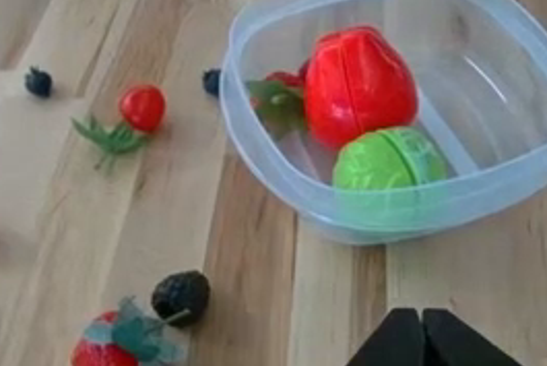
**Question:** Is this statement true or false: the green ball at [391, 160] is not to the left of the red fruit at [106, 364]?
**Answer:** True.

**Question:** If a scanner bar swept this photo starting at its right side, which would it pass over later, the red fruit at [106, 364] or the green ball?
**Answer:** The red fruit.

**Question:** Picture a shutter sliding up over the image from the bottom. Which gets covered first: the red fruit at [106, 364] or the green ball?
**Answer:** The red fruit.

